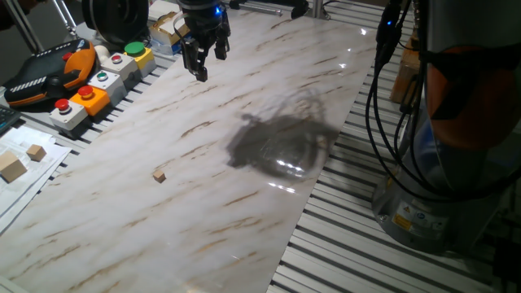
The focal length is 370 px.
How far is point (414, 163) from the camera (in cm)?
68.4
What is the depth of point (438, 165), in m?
0.662
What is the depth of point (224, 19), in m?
0.808
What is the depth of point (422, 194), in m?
0.682
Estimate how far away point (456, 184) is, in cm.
65.2
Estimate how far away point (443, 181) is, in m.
0.656
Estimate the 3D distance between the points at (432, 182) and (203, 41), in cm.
51.4
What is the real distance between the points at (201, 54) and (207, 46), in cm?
2.0
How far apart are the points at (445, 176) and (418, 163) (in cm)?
5.0
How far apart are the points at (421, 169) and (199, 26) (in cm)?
49.6
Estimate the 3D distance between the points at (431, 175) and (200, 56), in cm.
50.0
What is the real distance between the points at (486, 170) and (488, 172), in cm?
1.1
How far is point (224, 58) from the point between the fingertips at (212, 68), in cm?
4.4
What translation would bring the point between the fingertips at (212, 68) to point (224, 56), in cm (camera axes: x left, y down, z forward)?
-2.6, -3.2, 1.6
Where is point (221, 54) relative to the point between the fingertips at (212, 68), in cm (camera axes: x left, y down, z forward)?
-1.9, -3.7, 1.6
